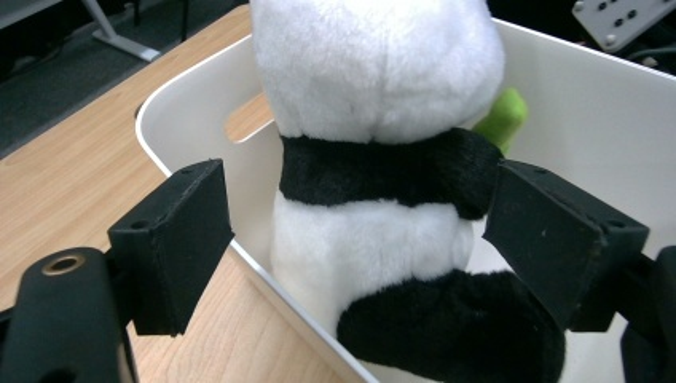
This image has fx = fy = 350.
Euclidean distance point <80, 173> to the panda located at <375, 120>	35.0 centimetres
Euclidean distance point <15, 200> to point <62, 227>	6.9 centimetres
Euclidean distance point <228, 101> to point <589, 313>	20.0 centimetres
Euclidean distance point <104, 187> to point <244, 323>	20.6 centimetres
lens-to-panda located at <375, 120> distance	12.8 centimetres
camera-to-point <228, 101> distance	21.1 centimetres
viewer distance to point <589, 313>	7.0 centimetres
